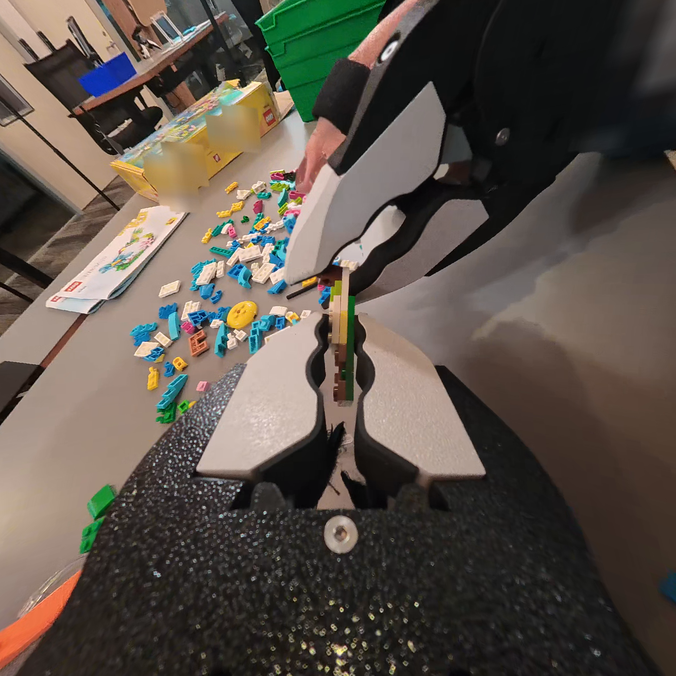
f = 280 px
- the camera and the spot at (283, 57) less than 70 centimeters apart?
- Yes.
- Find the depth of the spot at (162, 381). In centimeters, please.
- Approx. 25.6 centimeters.
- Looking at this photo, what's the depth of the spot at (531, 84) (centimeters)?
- Approx. 9.7 centimeters.
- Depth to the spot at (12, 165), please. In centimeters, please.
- Approx. 275.4 centimeters.
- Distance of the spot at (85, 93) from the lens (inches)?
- Approx. 93.1 inches.
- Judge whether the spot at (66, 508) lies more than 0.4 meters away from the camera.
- No.
